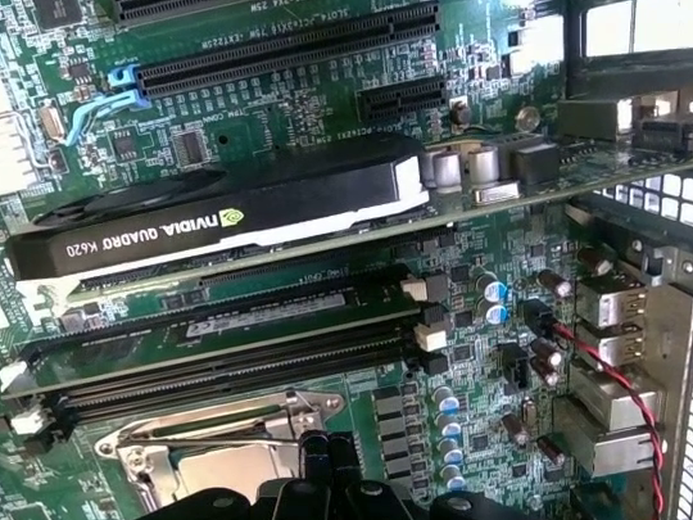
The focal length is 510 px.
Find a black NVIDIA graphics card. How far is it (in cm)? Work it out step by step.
Pixel: (297, 194)
Edge pixels: (8, 255), (418, 168)
Apparent span = sqrt((418 - 8)^2 + (255 - 168)^2) = 419 px
Physical span: about 8.8 cm
Depth = focal length * physical span / apparent span = 510 * 8.8 / 419 = 10.7 cm
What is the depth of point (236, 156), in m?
0.17
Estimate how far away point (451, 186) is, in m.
0.12
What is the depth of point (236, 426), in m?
0.20
